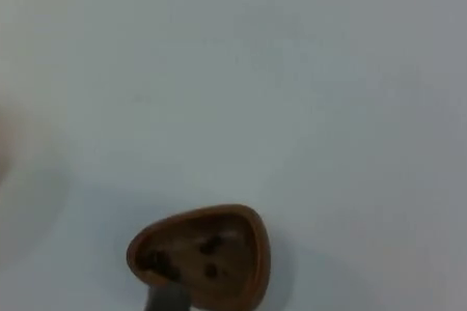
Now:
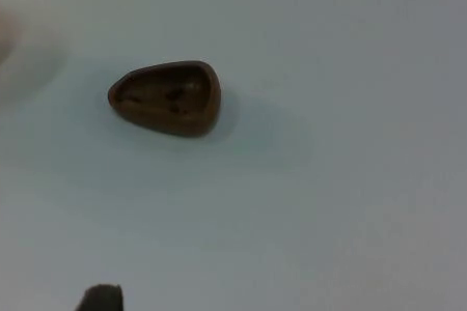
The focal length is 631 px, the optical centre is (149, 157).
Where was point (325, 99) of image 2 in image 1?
[406, 250]
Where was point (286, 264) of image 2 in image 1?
out of view
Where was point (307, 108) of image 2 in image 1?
[383, 266]
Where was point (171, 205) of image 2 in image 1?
out of view
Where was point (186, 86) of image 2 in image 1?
[224, 235]
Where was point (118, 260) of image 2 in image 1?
out of view
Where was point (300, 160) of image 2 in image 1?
out of view
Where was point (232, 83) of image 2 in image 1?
[284, 223]
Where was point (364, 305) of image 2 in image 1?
out of view
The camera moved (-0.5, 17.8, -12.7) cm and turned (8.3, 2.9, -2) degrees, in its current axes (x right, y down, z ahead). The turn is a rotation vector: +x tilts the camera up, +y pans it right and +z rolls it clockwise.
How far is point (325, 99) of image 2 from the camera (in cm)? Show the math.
Same point in image 1: (406, 250)
Lens distortion: small
Without the rotation = (406, 250) rotated by (-8.3, -2.9, 2) degrees = (372, 352)
Shift in y = 352 − 99 = 253 px
Pixels from centre = 352 − 157 = 195 px
Depth = (focal length × move down − pixels from centre × move ahead) / shift = (631 × 17.8 − 195 × (-12.7)) / 253 = (11231.8 − (-2476.5)) / 253 = 13708.3 / 253 = 54.2 cm
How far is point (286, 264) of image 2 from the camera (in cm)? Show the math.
Same point in image 1: out of view, so can't triangulate
Depth ≈ 43.8 cm
